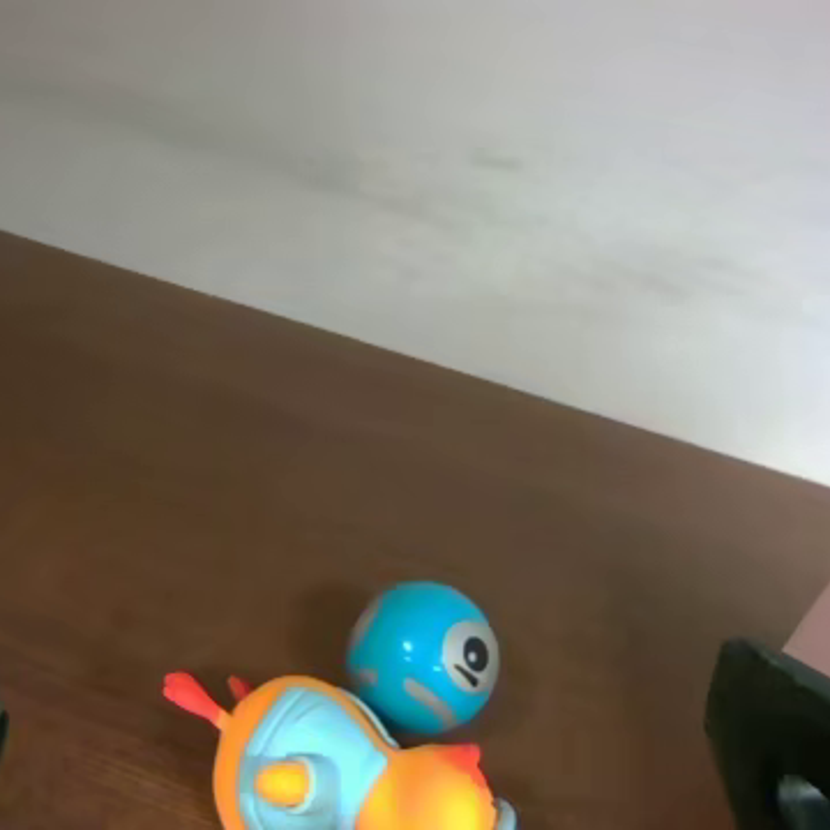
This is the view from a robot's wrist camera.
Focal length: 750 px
(1) If the eye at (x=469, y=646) and the orange-and-blue duck toy swapped places, which one would move leftward in the picture, the eye or the orange-and-blue duck toy?
Solution: The eye
(2) Which sideways nudge to the eye is the risky one with the orange-and-blue duck toy nearby, right or left from the camera's view?
Solution: Left
